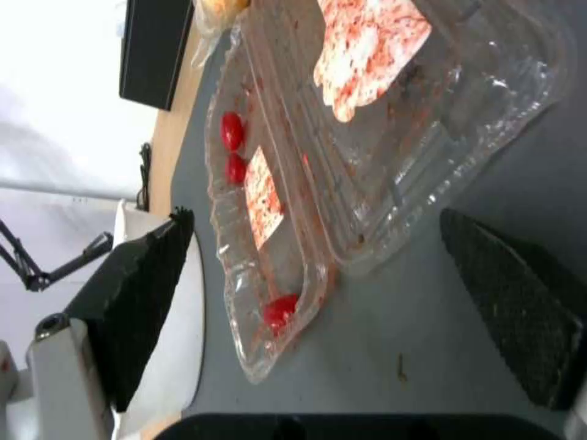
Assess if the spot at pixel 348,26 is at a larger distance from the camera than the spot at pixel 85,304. Yep
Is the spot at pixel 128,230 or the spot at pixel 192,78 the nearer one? The spot at pixel 128,230
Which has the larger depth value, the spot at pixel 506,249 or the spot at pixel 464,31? The spot at pixel 464,31
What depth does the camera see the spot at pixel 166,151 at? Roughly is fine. 63 centimetres
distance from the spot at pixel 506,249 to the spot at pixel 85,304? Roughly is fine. 11 centimetres
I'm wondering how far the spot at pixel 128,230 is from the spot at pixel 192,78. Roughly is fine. 24 centimetres
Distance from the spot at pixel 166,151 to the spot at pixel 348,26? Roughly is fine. 56 centimetres
